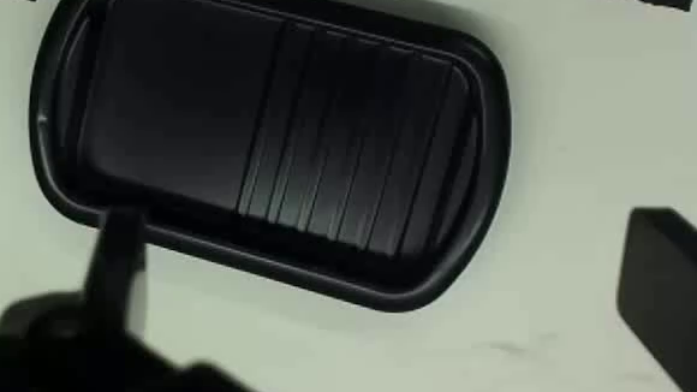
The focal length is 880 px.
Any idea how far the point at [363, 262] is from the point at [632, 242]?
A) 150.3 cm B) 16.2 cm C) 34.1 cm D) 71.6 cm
C)
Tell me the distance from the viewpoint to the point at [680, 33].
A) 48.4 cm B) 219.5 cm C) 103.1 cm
A)
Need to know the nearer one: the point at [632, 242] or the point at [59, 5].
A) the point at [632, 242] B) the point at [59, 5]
A)
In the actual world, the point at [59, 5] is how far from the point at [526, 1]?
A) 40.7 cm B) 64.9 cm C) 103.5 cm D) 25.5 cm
D)
